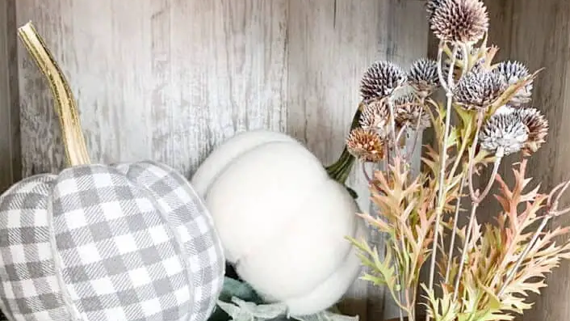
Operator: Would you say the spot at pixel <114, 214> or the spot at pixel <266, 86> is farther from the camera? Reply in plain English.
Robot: That would be the spot at pixel <266, 86>.
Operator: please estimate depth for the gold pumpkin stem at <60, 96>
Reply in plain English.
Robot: Its depth is about 70 cm.
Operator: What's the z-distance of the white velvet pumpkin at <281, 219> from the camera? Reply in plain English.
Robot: Maybe 73 cm.
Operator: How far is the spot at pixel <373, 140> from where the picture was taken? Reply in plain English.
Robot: Around 66 cm.
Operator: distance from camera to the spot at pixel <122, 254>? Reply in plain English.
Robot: Roughly 65 cm.
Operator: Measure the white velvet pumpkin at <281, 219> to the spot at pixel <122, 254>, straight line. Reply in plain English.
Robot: They're about 12 cm apart.
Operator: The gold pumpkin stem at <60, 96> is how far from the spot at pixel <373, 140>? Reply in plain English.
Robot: 21 cm or so.
